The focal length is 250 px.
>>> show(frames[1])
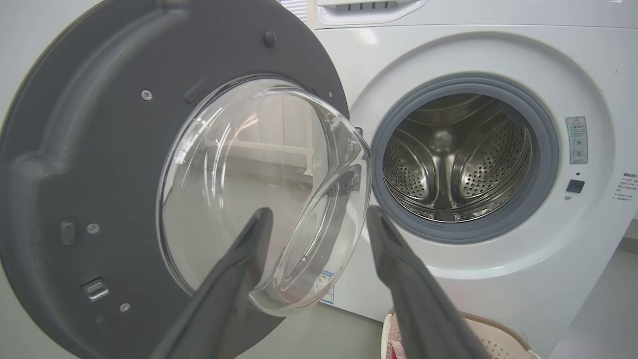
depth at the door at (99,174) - 14.9 centimeters
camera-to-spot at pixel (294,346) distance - 57.8 centimeters
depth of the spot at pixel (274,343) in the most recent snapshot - 58.4 centimeters
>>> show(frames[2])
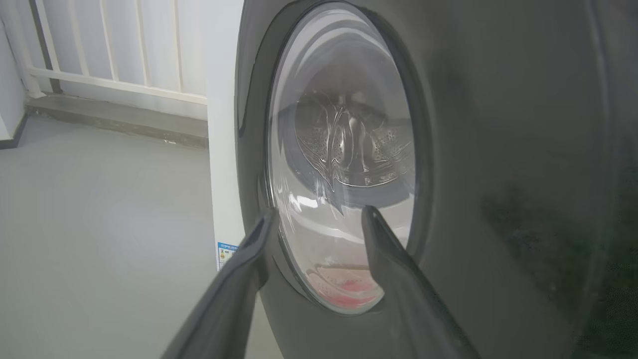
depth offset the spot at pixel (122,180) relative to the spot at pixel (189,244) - 19.3 centimeters
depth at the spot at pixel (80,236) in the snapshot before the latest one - 14.3 centimeters
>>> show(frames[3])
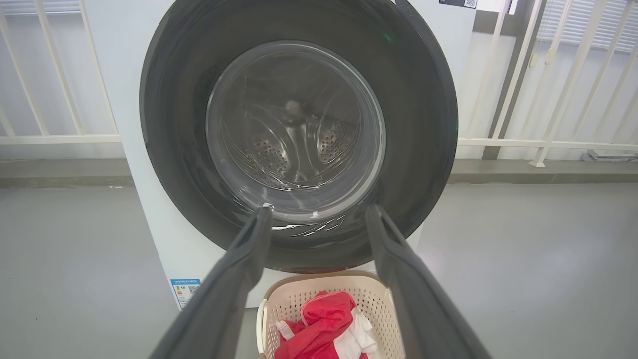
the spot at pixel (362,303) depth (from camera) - 57.4 centimeters
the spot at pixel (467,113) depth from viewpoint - 137.7 centimeters
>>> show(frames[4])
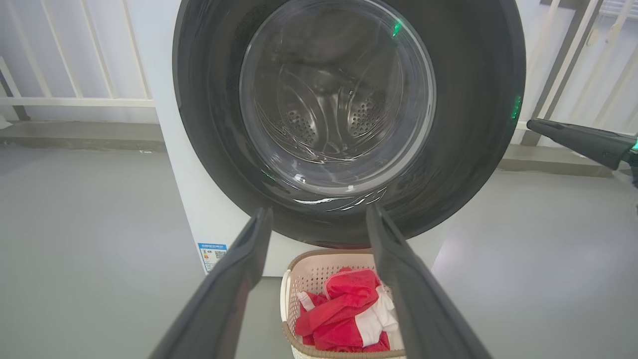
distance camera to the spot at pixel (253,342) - 49.1 centimeters
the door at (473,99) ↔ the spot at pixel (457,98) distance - 2.1 centimeters
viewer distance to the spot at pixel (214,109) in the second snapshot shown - 41.0 centimeters
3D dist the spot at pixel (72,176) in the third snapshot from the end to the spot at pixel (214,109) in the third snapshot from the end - 88.0 centimeters
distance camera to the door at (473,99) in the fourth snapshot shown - 33.2 centimeters
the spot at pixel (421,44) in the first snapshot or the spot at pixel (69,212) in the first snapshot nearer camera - the spot at pixel (69,212) in the first snapshot
